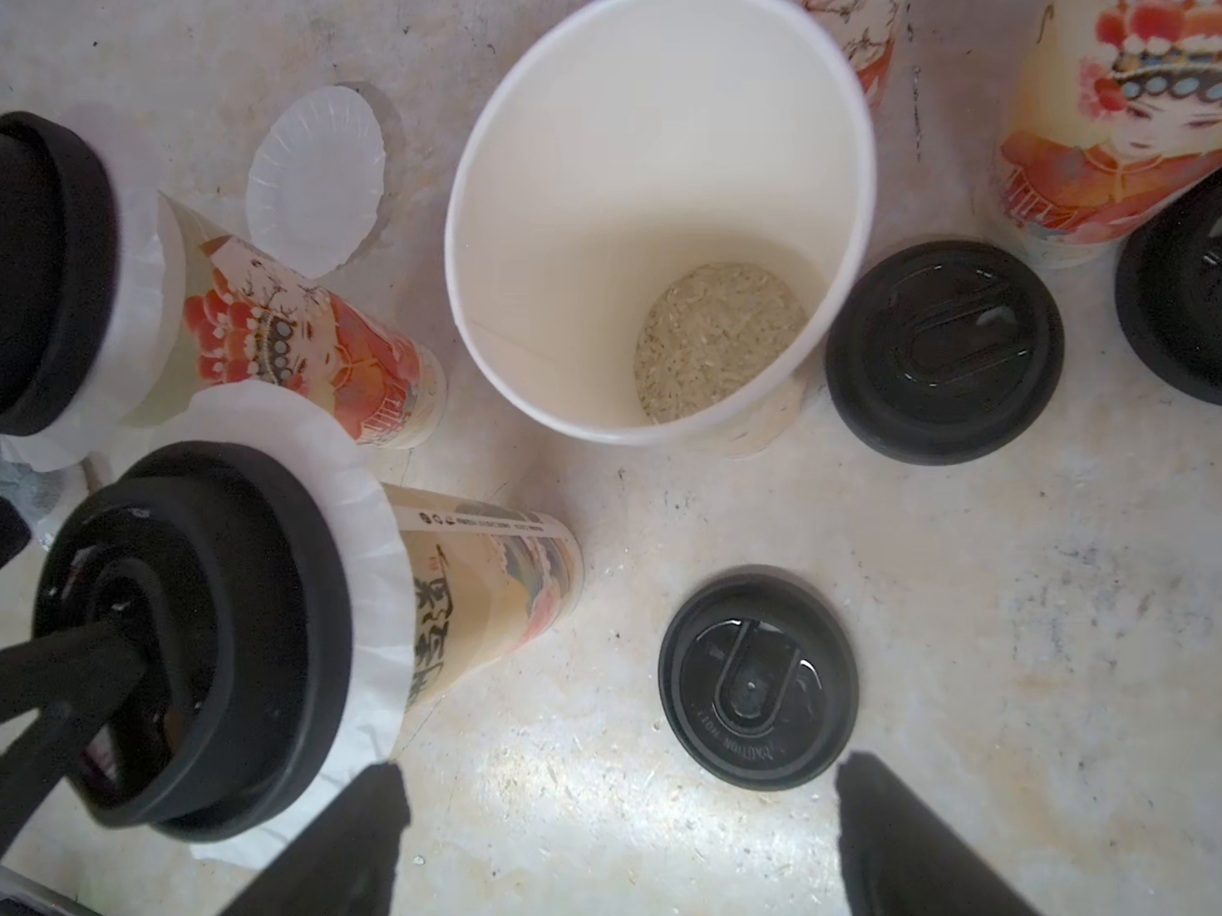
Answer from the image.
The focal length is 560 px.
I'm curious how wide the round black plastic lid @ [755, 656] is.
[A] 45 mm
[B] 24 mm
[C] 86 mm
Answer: [C] 86 mm
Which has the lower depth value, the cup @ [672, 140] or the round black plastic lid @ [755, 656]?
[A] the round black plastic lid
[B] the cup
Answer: [B] the cup
